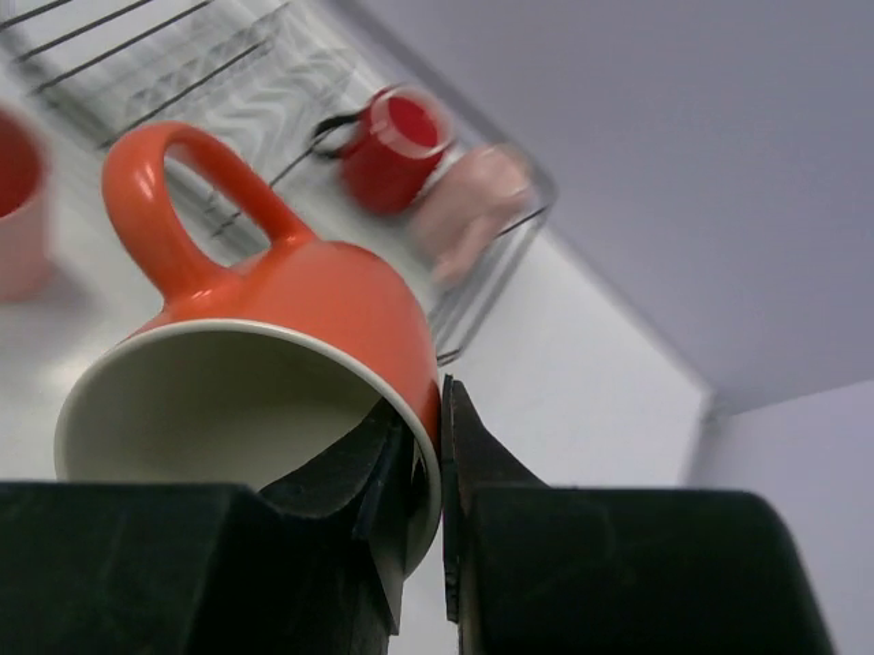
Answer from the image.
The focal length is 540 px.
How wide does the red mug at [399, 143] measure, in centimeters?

8 centimetres

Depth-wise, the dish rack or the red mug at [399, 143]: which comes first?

The red mug

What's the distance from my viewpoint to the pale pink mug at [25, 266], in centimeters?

33 centimetres

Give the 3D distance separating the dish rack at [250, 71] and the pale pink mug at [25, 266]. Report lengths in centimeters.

31 centimetres

